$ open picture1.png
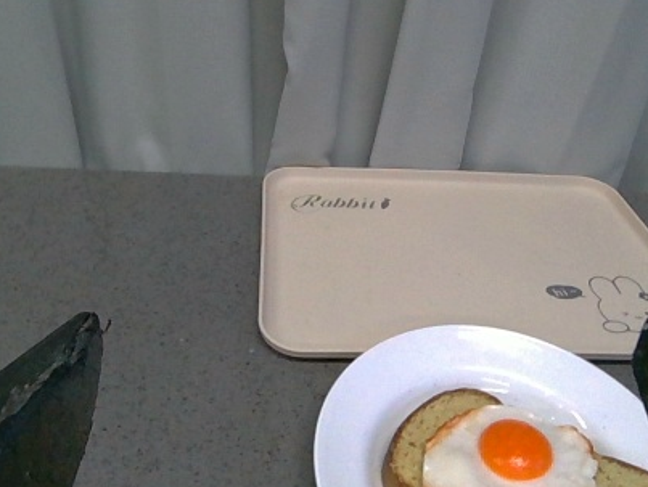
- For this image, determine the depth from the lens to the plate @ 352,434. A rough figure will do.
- About 393 millimeters.
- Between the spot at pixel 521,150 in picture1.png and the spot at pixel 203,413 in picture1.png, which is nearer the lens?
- The spot at pixel 203,413 in picture1.png.
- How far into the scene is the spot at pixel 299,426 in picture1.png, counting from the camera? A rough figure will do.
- About 425 millimeters.
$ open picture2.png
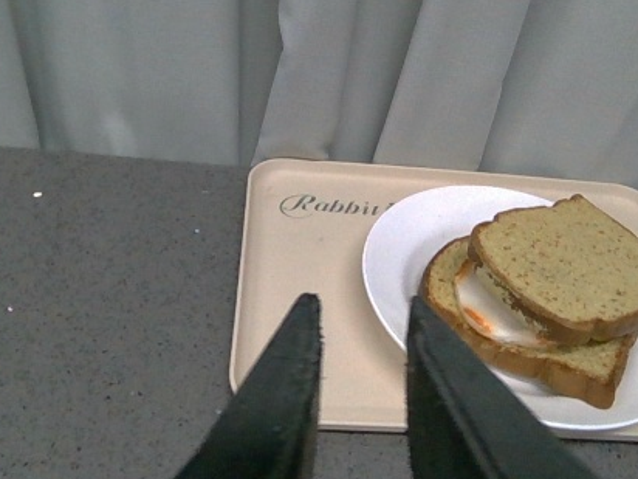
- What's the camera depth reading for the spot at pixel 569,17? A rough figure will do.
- About 488 millimeters.
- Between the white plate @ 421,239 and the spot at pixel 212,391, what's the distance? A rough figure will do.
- About 204 millimeters.
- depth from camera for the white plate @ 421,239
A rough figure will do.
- About 492 millimeters.
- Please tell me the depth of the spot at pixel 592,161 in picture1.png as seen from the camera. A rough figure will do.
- About 715 millimeters.
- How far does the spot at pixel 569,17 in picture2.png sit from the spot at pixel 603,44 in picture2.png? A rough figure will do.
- About 38 millimeters.
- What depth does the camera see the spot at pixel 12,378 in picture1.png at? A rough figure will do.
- About 79 millimeters.
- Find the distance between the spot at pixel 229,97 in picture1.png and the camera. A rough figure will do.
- About 639 millimeters.
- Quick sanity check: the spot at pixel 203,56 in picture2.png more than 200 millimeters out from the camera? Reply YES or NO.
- YES.
